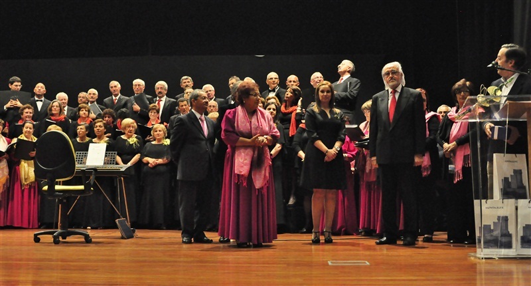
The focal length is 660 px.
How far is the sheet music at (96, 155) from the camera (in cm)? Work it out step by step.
Edge pixels: (96, 143), (96, 166)
Actual size ≈ 23.3 cm
Size in pixels = 166 - 143 = 23 px
Distance = focal length × actual size / size in pixels = 660 × 23.3 / 23 = 668.6 cm
